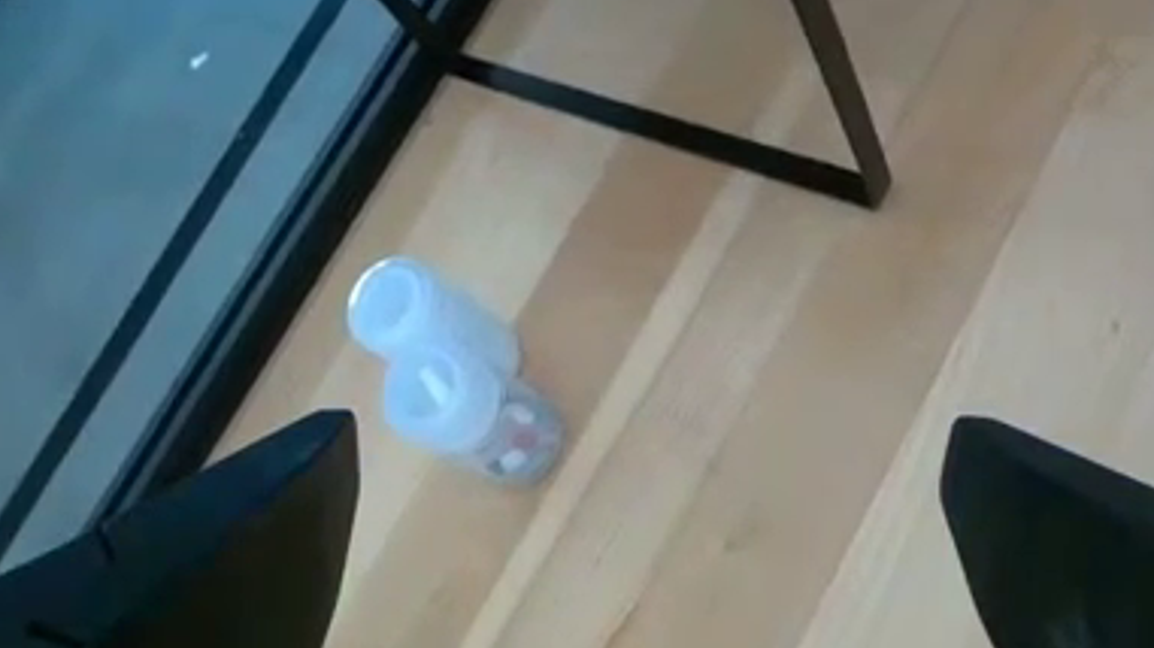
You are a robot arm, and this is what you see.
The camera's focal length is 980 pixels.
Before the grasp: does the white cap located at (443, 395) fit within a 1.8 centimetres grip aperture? no
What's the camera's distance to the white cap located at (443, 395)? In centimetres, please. 29.2 centimetres
